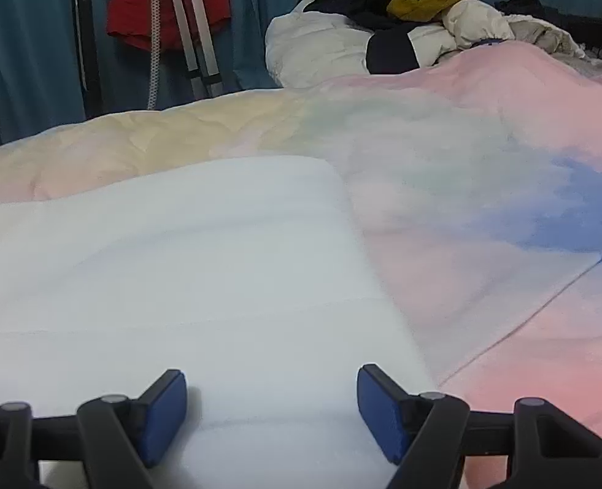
Estimate the camera's range to the bed cover at (541, 185). Answer in inches.
approximately 12.1 inches
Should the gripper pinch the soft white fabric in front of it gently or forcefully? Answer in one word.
Gently
Pixel (458, 16) and pixel (38, 24): which is further from the camera?
pixel (38, 24)
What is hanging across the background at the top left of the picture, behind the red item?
A blue curtain
Please determine how far apart pixel (38, 24) and the bed cover at (541, 185) are. Answer in inches.
approximately 72.2 inches
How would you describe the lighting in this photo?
The lighting is fairly dim but even, and the main things in view can still be made out.
